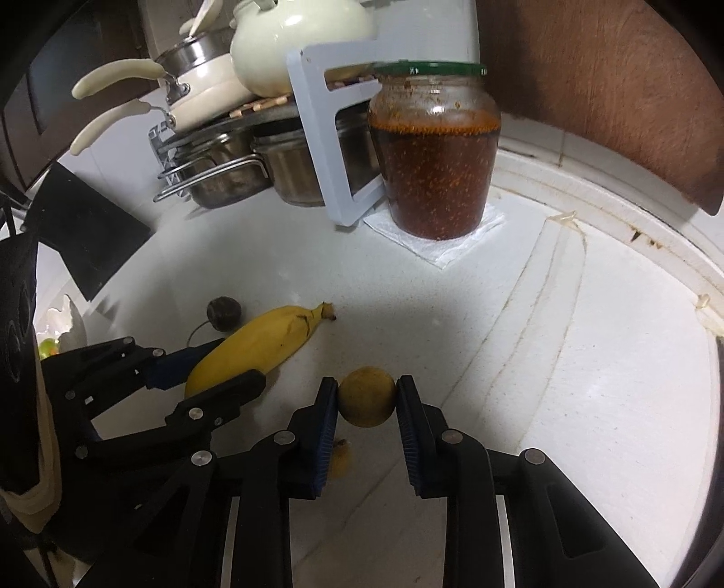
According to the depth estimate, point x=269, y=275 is 233 mm from the camera.
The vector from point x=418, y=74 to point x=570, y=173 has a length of 202 mm.
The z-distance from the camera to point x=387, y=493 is 117 mm.
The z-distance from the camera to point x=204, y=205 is 359 mm.
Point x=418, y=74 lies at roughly 124 mm from the camera.
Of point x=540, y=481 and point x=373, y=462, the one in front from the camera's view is point x=540, y=481.
